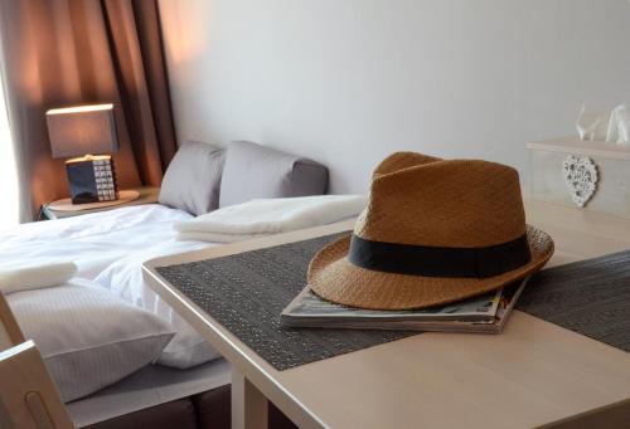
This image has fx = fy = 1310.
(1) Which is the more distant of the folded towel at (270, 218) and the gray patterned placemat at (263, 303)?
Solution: folded towel
